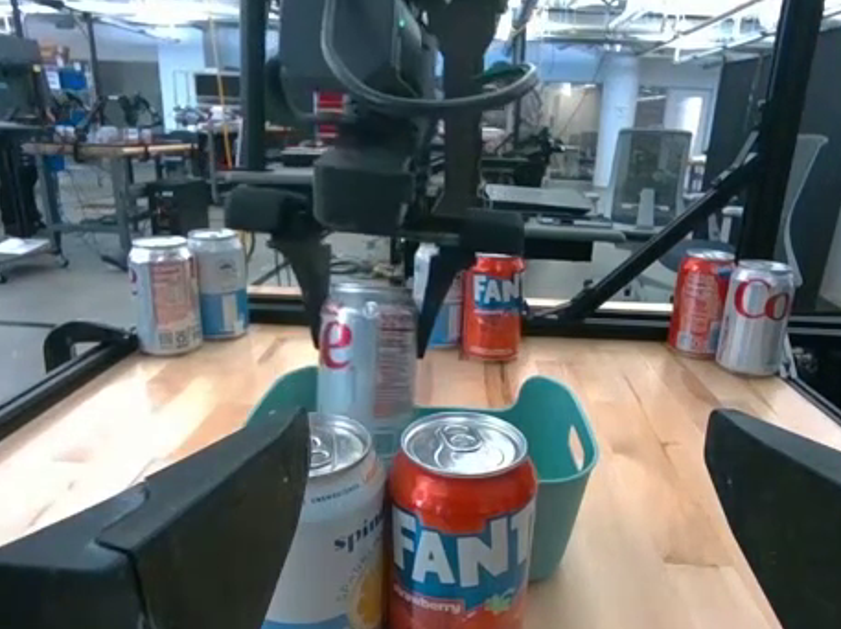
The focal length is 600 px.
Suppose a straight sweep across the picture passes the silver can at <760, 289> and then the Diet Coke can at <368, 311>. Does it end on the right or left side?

Left.

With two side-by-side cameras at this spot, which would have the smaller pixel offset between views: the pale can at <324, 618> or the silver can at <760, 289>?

The silver can.

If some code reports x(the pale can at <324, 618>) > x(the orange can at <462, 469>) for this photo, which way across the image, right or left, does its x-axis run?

Left.

